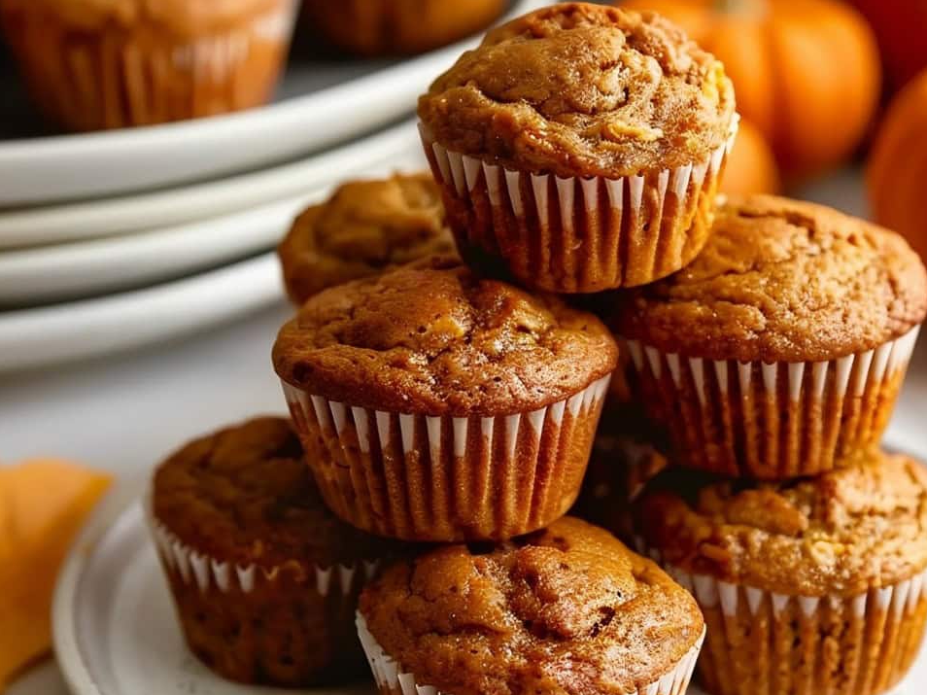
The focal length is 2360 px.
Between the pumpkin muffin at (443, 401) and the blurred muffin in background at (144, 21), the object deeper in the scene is the blurred muffin in background.
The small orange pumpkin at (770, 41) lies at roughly 0.758 metres from the camera.
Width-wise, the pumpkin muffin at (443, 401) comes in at 0.062 metres.
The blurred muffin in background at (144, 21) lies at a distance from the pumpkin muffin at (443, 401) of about 0.222 metres.
